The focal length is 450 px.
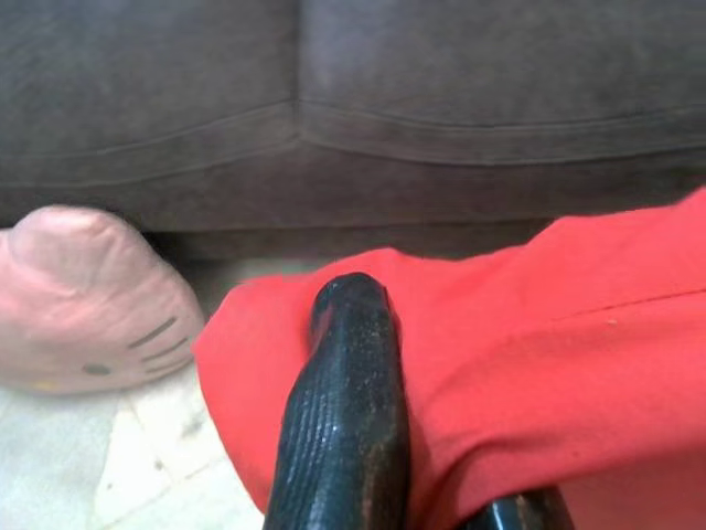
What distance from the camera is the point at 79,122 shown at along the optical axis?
440 mm

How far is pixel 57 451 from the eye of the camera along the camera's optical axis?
69.1 cm

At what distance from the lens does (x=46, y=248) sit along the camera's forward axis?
1.606ft

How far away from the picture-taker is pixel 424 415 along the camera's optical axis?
0.060 m

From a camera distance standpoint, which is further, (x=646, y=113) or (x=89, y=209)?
(x=89, y=209)

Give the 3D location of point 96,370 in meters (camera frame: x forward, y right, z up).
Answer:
(0.612, -0.360, -0.148)

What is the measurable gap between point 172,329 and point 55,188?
235mm

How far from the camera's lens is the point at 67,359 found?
1.902ft

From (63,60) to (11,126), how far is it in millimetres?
86

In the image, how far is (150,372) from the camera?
658 millimetres

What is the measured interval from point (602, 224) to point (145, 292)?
58.1 centimetres

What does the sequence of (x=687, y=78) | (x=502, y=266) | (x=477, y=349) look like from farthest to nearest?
(x=687, y=78) > (x=502, y=266) > (x=477, y=349)

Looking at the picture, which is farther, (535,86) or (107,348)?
(107,348)

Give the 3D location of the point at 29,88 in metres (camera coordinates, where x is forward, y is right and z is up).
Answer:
(0.441, -0.327, 0.175)

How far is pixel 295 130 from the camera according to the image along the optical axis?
1.420 ft

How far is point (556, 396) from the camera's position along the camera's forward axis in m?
0.057

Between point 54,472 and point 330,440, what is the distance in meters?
0.831

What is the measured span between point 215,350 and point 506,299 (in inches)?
2.80

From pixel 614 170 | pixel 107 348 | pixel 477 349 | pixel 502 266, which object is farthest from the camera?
pixel 107 348

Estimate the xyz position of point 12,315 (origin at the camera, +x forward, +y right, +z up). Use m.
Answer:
(0.518, -0.403, -0.060)

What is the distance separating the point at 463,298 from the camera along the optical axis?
0.078 metres

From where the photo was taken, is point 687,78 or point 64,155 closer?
point 687,78

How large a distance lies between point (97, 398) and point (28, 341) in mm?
218
